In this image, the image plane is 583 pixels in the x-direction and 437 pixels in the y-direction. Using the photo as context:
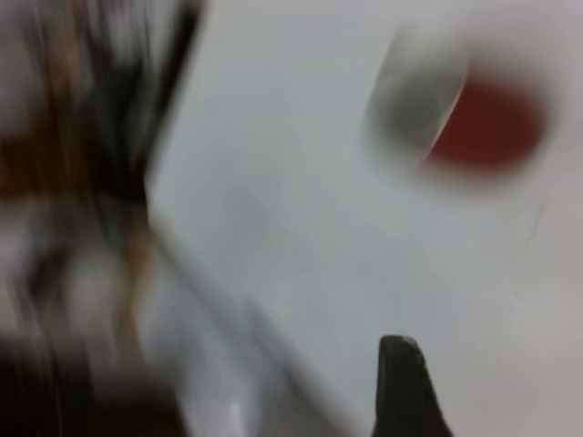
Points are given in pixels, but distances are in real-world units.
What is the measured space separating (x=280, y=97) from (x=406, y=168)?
0.768 ft

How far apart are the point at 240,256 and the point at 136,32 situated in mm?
906

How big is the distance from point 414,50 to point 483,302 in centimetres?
21.7

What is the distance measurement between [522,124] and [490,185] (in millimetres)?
45

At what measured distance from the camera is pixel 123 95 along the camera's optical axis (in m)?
1.428

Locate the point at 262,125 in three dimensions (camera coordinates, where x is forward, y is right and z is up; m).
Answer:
(0.656, -0.028, 0.117)

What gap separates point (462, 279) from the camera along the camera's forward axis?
1.284 feet

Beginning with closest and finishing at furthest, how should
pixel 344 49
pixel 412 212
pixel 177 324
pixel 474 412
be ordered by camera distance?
pixel 474 412 < pixel 412 212 < pixel 344 49 < pixel 177 324

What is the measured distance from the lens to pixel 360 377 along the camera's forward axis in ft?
1.519

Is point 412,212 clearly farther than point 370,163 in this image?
No

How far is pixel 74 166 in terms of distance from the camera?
1738 mm

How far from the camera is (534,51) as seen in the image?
0.368 metres

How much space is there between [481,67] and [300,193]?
22.7cm

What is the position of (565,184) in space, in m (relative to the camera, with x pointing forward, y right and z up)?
(0.338, 0.168, 0.024)

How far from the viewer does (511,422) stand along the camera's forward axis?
13.81 inches

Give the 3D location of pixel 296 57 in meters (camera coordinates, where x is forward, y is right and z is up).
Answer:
(0.617, 0.011, 0.184)

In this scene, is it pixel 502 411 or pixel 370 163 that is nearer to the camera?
pixel 502 411

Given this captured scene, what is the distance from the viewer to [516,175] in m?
0.366

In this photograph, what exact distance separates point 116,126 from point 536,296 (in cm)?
129.2

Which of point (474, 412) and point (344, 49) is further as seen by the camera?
point (344, 49)

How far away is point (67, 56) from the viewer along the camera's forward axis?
5.571 ft

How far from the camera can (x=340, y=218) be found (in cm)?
51.0

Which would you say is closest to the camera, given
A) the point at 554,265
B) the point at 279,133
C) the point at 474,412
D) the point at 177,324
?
the point at 554,265
